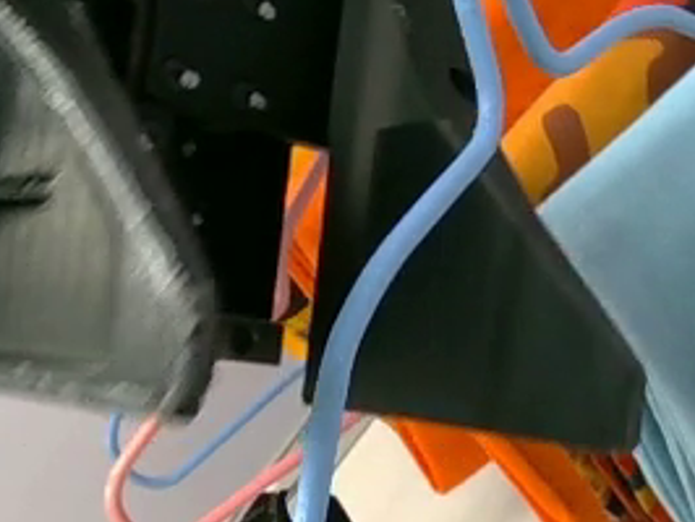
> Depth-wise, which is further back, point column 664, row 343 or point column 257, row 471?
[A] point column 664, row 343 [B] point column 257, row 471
[B]
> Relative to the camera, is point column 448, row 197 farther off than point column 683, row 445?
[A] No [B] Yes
[A]
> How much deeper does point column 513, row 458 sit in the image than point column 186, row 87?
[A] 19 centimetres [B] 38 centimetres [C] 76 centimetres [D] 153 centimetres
[B]
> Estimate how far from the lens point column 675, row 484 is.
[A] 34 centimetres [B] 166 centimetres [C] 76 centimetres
[A]
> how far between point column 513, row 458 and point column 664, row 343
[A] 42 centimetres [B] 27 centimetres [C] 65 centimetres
[B]
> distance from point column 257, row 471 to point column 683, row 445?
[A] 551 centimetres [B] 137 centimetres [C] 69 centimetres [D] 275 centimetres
[C]
